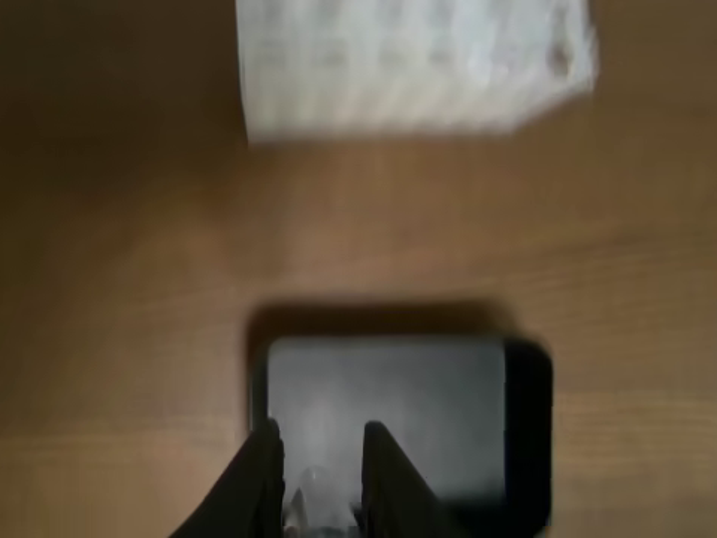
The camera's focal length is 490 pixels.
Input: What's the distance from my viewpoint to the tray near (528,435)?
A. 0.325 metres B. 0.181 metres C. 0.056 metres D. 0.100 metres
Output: A
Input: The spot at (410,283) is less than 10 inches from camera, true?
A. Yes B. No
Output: B
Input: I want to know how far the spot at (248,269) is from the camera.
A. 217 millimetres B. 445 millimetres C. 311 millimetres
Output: C
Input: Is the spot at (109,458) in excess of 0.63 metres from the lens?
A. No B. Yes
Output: A
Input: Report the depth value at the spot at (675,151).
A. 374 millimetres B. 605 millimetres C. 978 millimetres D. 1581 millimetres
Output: A
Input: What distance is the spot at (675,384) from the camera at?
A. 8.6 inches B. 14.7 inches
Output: B
